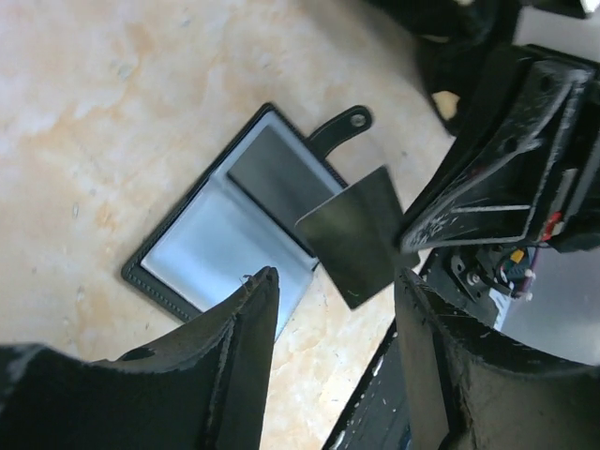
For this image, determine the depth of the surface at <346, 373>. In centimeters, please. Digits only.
30.4
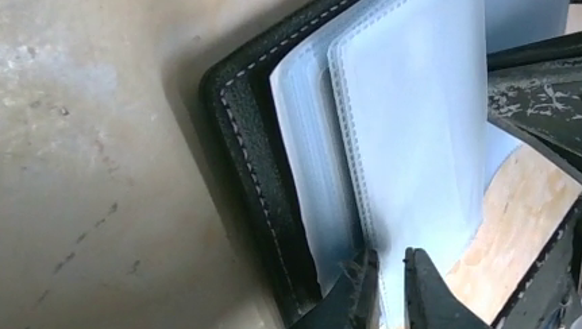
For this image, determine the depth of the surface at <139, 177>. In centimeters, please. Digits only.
10.2
